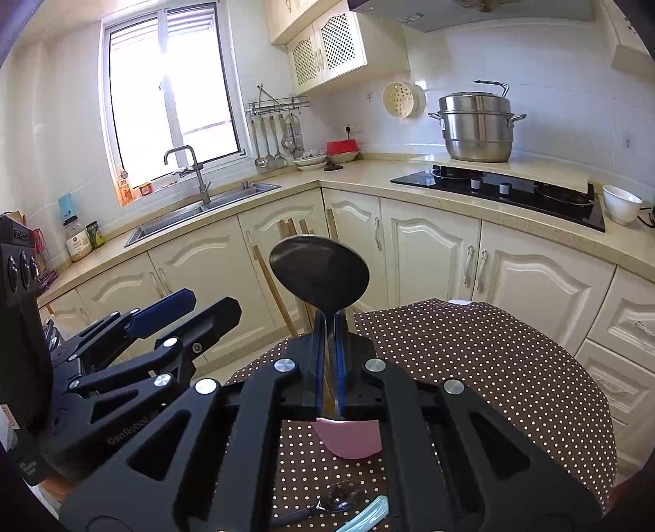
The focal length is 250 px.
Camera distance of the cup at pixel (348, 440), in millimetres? It's about 177 millimetres away.
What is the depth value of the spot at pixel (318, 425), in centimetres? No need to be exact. I'd estimate 18 centimetres.
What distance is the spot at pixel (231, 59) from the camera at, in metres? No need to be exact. 1.21 metres, roughly.
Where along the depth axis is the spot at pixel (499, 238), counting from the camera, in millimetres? Its depth is about 546 millimetres.
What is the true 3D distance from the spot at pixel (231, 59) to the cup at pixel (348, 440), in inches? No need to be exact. ~75 inches
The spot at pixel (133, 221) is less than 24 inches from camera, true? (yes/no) no
